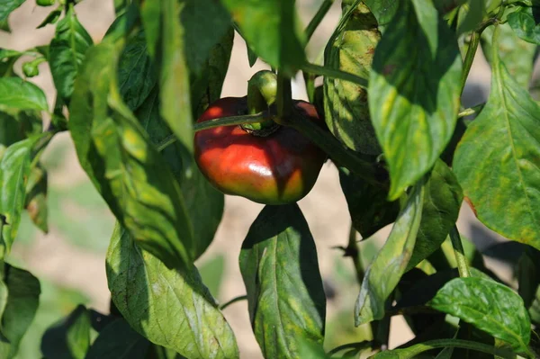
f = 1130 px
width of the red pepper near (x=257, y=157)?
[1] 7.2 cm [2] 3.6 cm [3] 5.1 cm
1

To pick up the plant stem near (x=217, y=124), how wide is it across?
0.4 cm

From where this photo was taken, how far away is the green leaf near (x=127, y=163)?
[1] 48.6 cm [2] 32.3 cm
1

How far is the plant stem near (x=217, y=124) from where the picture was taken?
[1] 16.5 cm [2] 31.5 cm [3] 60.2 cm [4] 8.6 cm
3

